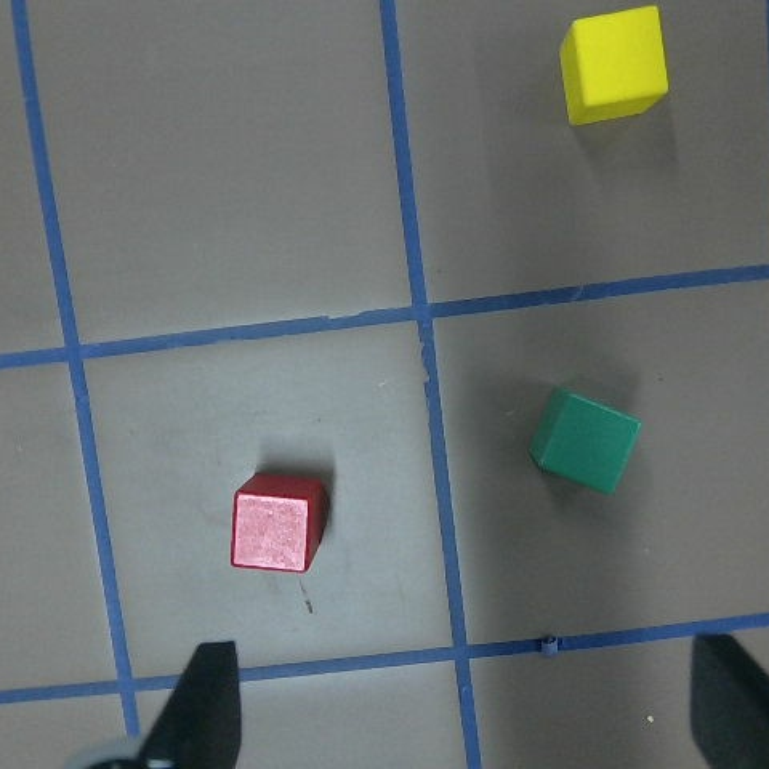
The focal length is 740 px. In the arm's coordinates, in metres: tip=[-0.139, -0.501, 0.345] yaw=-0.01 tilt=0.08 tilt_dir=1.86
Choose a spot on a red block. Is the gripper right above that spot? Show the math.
Red block: pixel (277, 508)
Spot straight below the gripper: (436, 452)
Gap right in the picture ≈ -0.099 m
Gap up in the picture ≈ -0.028 m
Picture right, in the arm's axes = (cos(yaw), sin(yaw)) = (cos(-0.01), sin(-0.01)) = (1.000, -0.010)
Picture up, in the arm's axes = (-sin(yaw), cos(yaw)) = (0.010, 1.000)
Move = gap right * picture right + gap up * picture up = -0.099 * (1.000, -0.010) + (-0.028) * (0.010, 1.000) = (-0.099, -0.027) m
Goal = tip + move = (-0.139, -0.501) + (-0.099, -0.027) = (-0.238, -0.528) m
Distance to move = sqrt((-0.099)^2 + (-0.027)^2) = 0.103 m
Lined up (within 0.02 m)? 0.103 >= 0.02, so no
